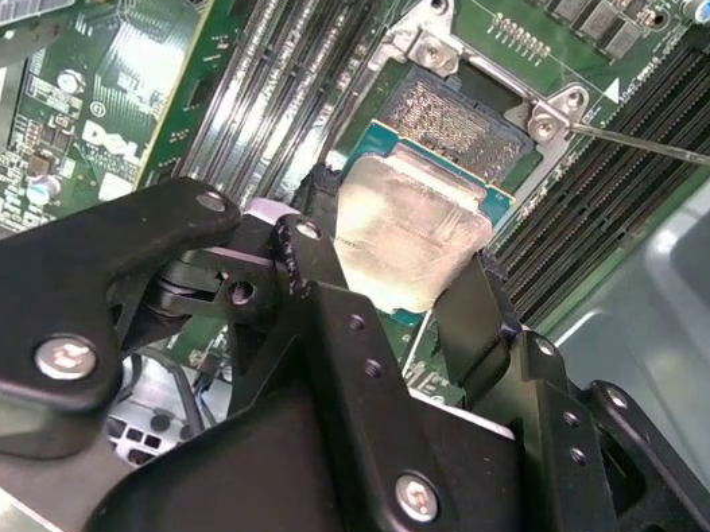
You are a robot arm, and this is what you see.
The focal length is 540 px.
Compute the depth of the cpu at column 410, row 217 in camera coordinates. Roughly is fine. Around 6 in.
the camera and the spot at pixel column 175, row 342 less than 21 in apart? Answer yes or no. yes
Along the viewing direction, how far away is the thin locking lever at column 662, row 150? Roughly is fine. It's about 6 in away.
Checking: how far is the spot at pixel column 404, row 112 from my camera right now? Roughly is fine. 7 in, roughly.
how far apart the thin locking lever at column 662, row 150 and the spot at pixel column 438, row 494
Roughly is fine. Straight line: 5 in.
